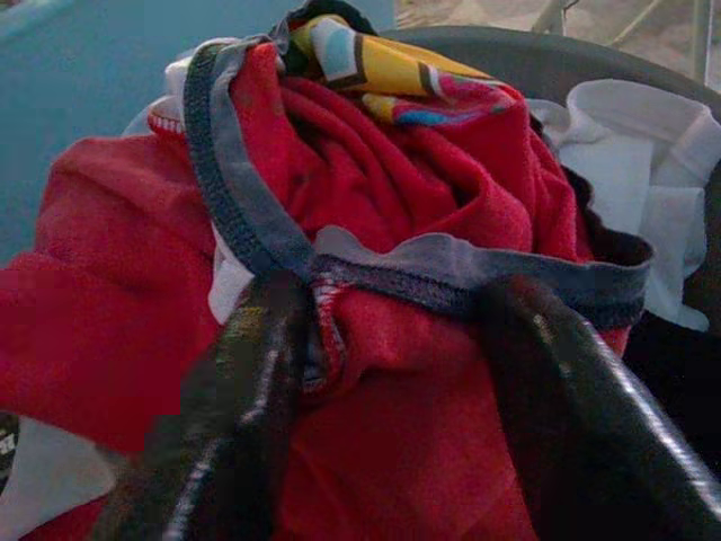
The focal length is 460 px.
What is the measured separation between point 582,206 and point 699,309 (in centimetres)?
10.8

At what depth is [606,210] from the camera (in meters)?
0.185

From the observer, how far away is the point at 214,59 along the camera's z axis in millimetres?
128

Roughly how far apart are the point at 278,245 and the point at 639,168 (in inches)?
6.45

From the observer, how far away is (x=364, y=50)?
14.4cm

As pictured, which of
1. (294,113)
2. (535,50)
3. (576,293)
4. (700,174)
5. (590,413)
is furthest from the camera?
(535,50)

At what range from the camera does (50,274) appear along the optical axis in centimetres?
11.4

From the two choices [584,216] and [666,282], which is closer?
[584,216]

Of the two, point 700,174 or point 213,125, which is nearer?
point 213,125

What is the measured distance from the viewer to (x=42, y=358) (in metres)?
0.105

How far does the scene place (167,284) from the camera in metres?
0.115

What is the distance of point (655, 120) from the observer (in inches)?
7.57

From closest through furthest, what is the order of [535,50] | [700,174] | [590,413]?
[590,413], [700,174], [535,50]

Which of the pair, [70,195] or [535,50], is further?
[535,50]

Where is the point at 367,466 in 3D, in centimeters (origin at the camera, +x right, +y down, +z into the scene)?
(0.1, 4.1, 9.4)

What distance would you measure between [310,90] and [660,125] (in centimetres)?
15.3

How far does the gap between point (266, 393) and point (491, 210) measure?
0.074 m

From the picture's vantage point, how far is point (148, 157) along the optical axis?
13.3 centimetres

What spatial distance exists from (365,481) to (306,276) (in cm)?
4.5

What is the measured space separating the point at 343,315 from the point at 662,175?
6.64 inches

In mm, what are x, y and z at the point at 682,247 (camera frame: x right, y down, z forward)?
(135, -9, 188)

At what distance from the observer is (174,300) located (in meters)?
0.115

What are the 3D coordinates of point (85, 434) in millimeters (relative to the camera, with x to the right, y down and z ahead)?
(-63, 38, 103)
